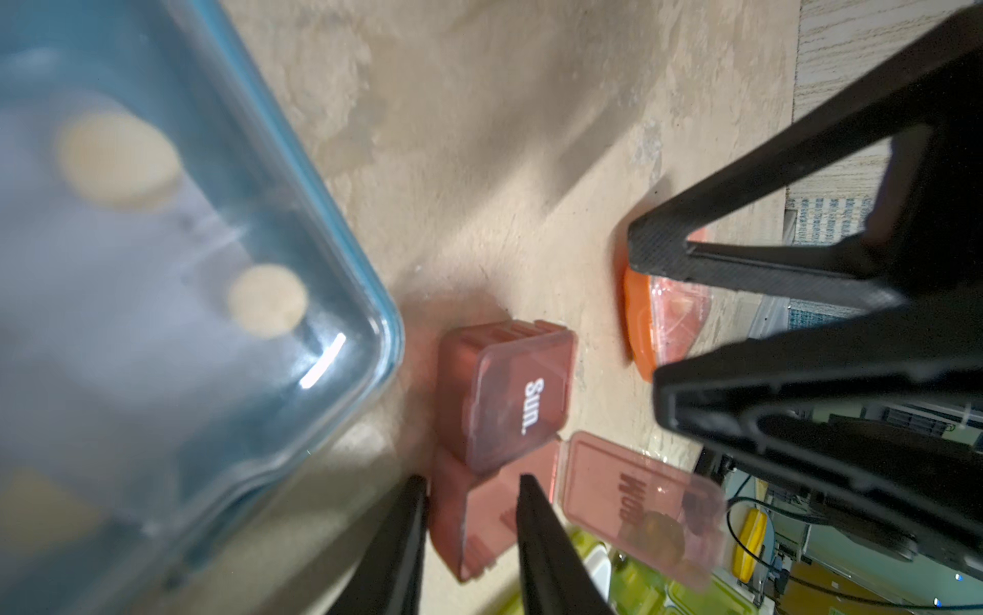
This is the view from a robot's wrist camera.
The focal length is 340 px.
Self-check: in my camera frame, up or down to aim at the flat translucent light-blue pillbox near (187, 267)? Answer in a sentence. Go up to aim at the flat translucent light-blue pillbox near (187, 267).
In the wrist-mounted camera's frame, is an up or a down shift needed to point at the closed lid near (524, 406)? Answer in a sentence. It's up.
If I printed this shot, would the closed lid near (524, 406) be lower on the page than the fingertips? No.
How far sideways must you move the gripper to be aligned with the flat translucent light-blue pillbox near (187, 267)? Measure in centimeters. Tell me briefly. About 4.5 cm to the left.
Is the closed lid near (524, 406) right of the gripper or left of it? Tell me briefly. The closed lid near (524, 406)? right.
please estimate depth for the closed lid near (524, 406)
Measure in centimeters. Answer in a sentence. I'd say 9.1 cm.
